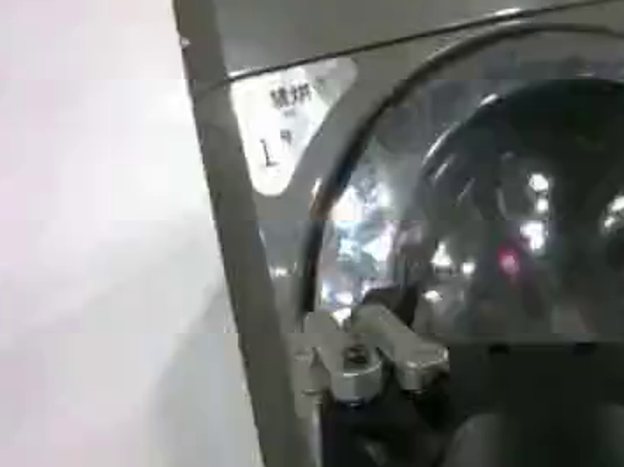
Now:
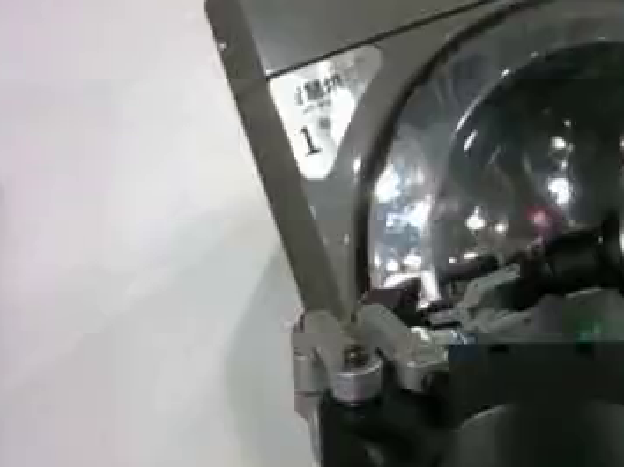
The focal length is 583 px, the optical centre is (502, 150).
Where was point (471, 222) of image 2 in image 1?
[436, 258]
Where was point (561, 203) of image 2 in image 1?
[534, 248]
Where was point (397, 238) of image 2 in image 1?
[351, 269]
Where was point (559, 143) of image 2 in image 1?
[538, 182]
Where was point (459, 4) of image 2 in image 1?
[445, 25]
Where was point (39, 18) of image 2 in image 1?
[9, 4]
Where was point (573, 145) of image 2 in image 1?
[552, 186]
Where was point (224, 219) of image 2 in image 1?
[177, 233]
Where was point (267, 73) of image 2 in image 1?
[229, 75]
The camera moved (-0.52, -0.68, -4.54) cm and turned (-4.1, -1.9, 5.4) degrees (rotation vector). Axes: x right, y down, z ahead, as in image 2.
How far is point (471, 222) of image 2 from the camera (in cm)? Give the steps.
Same point in image 1: (436, 258)
Lens distortion: small
Corrected for the turn = (436, 258) rotated by (4.1, 1.9, -5.4) degrees = (464, 220)
Parallax in x = 464 - 471 = -7 px, too small to triangulate
Depth ≈ 60.5 cm
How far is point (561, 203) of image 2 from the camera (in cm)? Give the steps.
Same point in image 1: (534, 248)
Lens distortion: small
Corrected for the turn = (534, 248) rotated by (4.1, 1.9, -5.4) degrees = (560, 201)
Parallax in y = 201 - 203 = -2 px, too small to triangulate
Depth ≈ 63.8 cm
